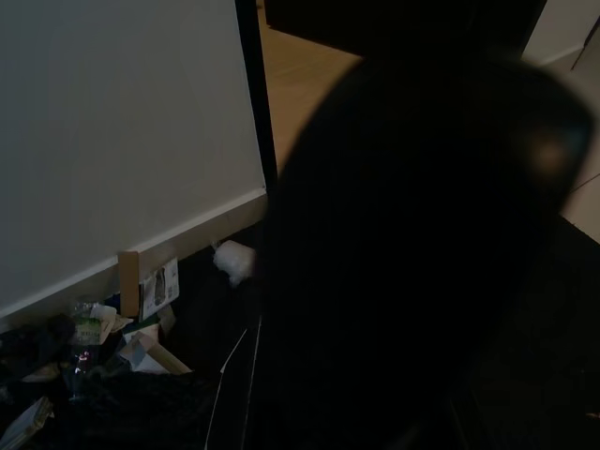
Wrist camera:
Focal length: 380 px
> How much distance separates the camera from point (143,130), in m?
0.596
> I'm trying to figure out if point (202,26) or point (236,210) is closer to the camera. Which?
point (202,26)
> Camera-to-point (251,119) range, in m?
0.698
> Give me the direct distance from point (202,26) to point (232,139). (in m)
0.220
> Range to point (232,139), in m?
0.708
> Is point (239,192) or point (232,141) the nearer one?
point (232,141)
